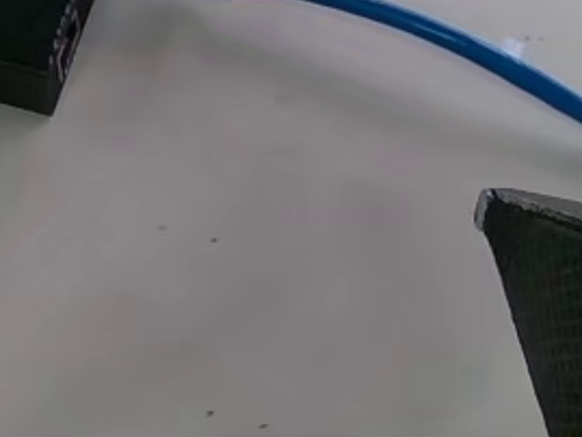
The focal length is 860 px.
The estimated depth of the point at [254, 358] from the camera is 14.1 centimetres.
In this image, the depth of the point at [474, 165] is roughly 16.4 centimetres.
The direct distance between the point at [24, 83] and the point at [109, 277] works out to 3.8 centimetres.
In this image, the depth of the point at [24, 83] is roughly 14.5 centimetres.
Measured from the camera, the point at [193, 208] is 15.1 centimetres away.
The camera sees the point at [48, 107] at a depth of 15.1 centimetres.
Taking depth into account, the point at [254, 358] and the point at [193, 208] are 2.9 centimetres apart.
